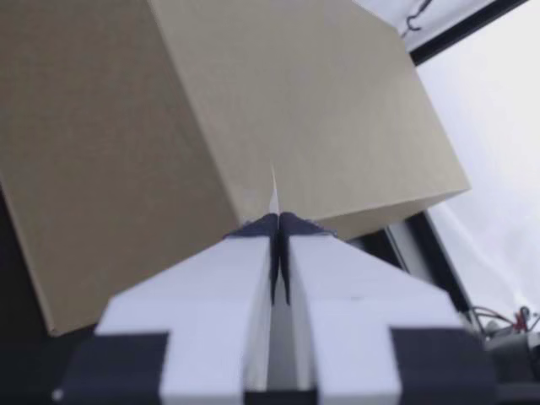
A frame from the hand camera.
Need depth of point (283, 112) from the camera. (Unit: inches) around 10.5in
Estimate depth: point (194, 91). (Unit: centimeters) around 21.1cm
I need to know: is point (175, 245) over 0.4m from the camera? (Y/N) N
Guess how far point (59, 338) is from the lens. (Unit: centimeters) around 25.2cm
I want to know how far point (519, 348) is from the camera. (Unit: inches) around 21.5in
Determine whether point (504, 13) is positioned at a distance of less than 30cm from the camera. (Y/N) N
